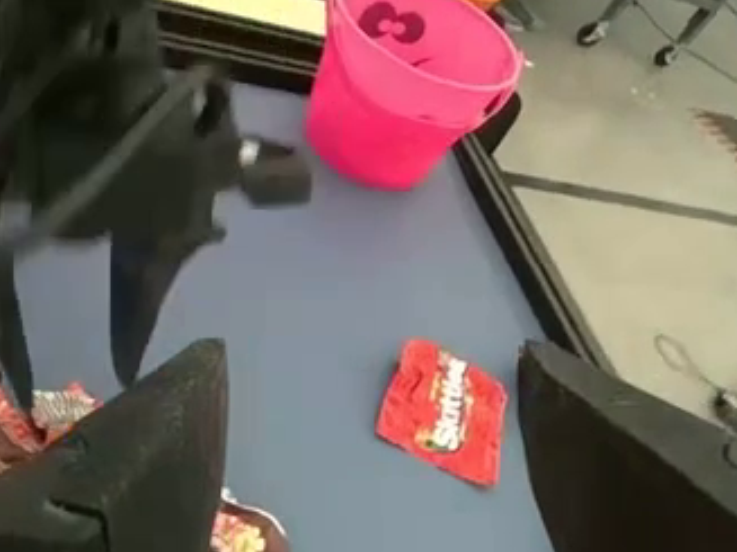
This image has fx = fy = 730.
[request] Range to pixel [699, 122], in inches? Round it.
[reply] 139 in.
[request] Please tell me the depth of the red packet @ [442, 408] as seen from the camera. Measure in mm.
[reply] 432 mm.
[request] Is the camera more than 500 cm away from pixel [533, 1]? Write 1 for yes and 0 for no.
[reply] 0
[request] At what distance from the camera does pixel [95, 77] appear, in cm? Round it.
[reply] 21 cm.
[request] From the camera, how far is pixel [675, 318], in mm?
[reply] 2260 mm.
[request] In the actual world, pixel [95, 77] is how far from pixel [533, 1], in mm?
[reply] 3916 mm.
